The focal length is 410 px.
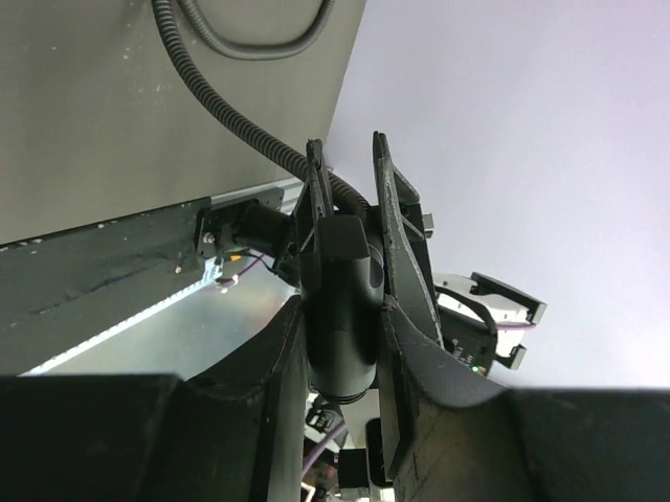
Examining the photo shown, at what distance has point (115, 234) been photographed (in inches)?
14.32

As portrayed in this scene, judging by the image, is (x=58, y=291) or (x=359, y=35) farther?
(x=359, y=35)

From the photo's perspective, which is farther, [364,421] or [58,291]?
[58,291]

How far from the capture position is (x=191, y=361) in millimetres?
592

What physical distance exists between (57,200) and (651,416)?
14.13 inches

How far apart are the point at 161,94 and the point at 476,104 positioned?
52.6 centimetres

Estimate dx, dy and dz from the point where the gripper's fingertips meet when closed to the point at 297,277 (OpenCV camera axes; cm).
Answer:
(-5.3, 1.3, 35.5)

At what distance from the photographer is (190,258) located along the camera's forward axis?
48.3 centimetres

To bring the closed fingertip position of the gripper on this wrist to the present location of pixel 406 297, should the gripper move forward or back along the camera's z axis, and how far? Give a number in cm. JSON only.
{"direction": "forward", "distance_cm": 4.2}

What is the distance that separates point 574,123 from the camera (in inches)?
25.54

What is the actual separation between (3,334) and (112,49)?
0.728 feet

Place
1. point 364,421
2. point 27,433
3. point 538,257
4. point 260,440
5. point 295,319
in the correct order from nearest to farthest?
point 27,433 → point 260,440 → point 295,319 → point 364,421 → point 538,257

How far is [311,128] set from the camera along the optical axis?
0.666 m

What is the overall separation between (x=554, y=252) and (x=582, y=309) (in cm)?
11.6

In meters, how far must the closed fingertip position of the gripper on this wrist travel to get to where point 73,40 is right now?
0.262

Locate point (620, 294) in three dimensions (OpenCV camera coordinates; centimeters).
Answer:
(48.1, 7.4, 69.5)

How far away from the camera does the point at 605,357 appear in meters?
0.729

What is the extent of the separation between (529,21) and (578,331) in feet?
1.745

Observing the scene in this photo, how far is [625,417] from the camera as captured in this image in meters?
0.031

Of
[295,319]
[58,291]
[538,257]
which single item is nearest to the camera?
[295,319]

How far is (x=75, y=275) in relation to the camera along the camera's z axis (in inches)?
13.32

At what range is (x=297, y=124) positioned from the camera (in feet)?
2.023

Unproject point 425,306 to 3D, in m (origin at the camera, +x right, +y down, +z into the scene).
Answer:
(0.041, 0.026, 0.195)

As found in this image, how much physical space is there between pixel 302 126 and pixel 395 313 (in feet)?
1.822

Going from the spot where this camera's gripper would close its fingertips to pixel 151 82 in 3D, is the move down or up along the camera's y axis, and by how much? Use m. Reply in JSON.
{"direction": "up", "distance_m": 0.159}

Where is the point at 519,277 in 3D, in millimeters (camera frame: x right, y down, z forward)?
(328, 48, 744)

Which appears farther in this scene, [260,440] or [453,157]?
[453,157]
